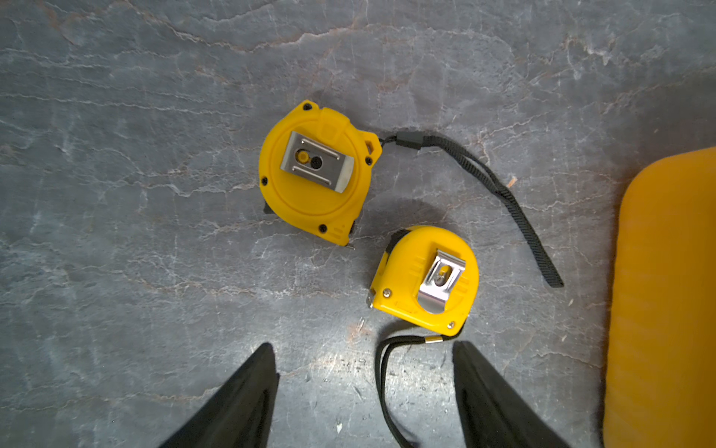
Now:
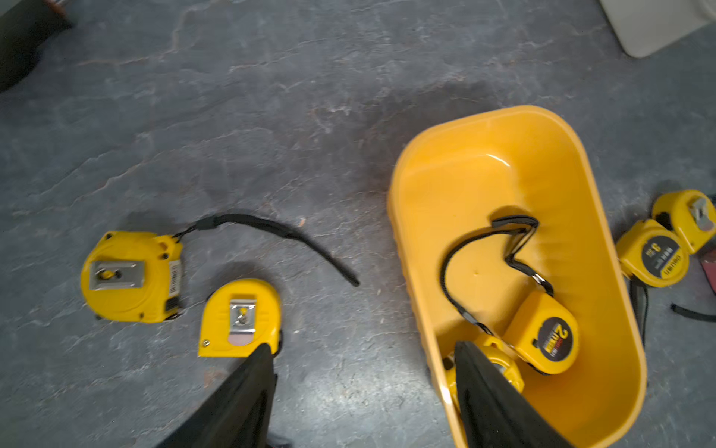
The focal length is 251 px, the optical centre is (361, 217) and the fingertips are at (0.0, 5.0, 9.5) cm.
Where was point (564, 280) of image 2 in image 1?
out of view
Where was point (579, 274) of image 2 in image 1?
out of view
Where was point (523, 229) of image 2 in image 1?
out of view
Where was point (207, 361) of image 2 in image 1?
[359, 312]
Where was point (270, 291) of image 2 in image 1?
[475, 256]
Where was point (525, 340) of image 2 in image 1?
out of view
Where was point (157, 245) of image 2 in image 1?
[364, 142]
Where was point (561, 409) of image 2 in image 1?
out of view
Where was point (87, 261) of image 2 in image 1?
[280, 129]
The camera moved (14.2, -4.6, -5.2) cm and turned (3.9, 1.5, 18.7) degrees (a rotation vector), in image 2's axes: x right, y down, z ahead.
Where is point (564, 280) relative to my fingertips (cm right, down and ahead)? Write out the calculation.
In image 1: out of view, so can't triangulate
Estimated depth ≈ 23.8 cm
Right of the camera ≈ 19.3 cm
Down from the camera ≈ 5.6 cm
Offset = (right, down, depth) − fingertips = (19.3, 5.6, 23.8) − (0.0, 5.0, 9.5) = (19.3, 0.6, 14.3) cm
If I closed now, would that point be between the fingertips? no
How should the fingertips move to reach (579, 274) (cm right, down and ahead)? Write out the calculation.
In image 1: out of view, so can't triangulate
Estimated depth ≈ 22.5 cm
Right of the camera ≈ 19.6 cm
Down from the camera ≈ 4.8 cm
Offset = (right, down, depth) − fingertips = (19.6, 4.8, 22.5) − (0.0, 5.0, 9.5) = (19.6, -0.2, 13.0) cm
If I closed now, would that point be between the fingertips? no
